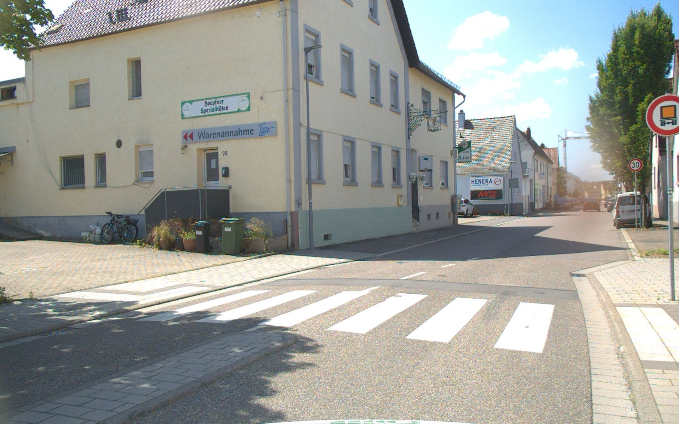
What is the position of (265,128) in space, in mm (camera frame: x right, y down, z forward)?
(-2654, -2517, 18926)

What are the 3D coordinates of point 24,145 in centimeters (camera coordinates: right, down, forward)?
(-1364, -257, 2434)

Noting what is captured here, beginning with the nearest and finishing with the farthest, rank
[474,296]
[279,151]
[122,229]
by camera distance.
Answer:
[474,296]
[279,151]
[122,229]

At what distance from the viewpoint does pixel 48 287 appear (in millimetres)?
11753

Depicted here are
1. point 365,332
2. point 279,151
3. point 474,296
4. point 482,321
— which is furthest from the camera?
point 279,151

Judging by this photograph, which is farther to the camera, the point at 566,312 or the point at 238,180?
the point at 238,180

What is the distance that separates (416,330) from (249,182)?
1329 centimetres

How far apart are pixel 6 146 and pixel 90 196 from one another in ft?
18.2

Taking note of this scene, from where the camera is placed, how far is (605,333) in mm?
6705

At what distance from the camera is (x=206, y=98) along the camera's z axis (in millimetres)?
20086

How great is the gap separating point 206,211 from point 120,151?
19.3 ft

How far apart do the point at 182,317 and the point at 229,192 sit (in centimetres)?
1170

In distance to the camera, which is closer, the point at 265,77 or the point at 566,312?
the point at 566,312

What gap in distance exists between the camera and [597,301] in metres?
8.90

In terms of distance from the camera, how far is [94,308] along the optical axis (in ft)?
29.6

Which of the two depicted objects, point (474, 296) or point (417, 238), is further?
point (417, 238)

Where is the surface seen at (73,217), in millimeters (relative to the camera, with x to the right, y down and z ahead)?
(-11004, 331, 23115)

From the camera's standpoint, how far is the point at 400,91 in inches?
1081

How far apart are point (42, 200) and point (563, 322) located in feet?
74.8

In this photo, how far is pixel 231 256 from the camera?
674 inches

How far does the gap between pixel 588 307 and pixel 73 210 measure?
2077 cm

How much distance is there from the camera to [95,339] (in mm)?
6945

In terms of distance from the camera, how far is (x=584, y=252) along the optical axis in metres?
16.7
